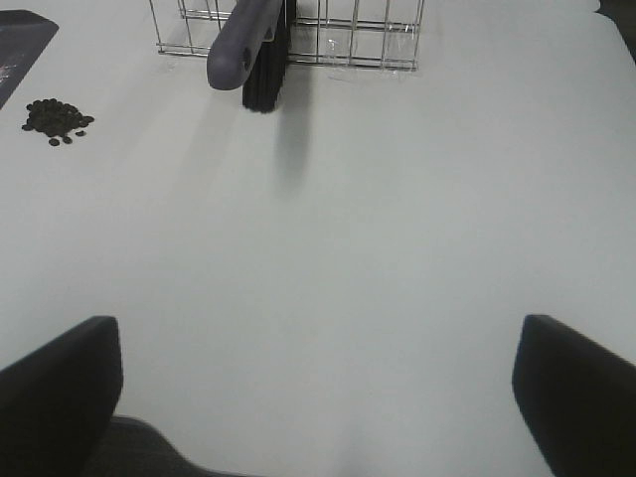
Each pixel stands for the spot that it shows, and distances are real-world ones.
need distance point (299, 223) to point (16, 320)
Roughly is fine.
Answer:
23 cm
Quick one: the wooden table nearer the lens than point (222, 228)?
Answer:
I don't see any wooden table in this image.
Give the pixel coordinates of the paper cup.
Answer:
I can't tell, because I don't see any paper cup.
